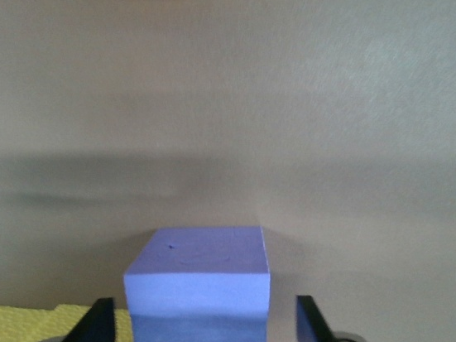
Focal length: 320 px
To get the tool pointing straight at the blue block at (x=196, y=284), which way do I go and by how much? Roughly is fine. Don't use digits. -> left zero inches; up one inch
